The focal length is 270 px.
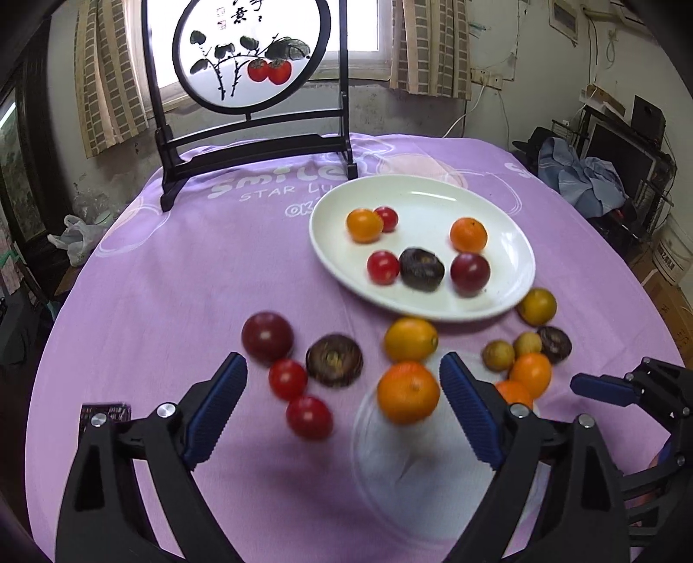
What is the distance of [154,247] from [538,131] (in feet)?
4.70

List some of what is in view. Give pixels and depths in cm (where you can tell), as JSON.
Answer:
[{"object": "dark fruit", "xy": [334, 360], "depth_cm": 18.6}, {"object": "orange", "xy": [408, 392], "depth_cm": 15.4}, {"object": "white oval plate", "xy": [511, 299], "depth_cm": 20.2}, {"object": "black-framed round painted screen", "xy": [250, 56]}]

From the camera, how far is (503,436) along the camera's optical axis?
0.06m

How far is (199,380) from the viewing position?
187 mm

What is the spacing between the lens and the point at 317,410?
0.504ft

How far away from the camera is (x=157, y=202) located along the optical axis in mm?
399

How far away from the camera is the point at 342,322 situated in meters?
0.23

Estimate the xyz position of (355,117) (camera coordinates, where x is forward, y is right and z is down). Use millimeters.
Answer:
(944, 55, -696)

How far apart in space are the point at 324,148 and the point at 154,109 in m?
0.34

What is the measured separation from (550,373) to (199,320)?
311mm

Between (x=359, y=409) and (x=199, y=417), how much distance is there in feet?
0.43

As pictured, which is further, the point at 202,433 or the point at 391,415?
the point at 391,415

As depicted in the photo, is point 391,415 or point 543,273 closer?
point 391,415

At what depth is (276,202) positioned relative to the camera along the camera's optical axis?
14.17 inches

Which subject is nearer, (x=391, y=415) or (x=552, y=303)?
(x=391, y=415)

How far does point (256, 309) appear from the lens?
238 mm

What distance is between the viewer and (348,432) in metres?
0.17

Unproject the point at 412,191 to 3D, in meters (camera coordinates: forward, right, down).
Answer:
(0.356, 0.101, -0.134)
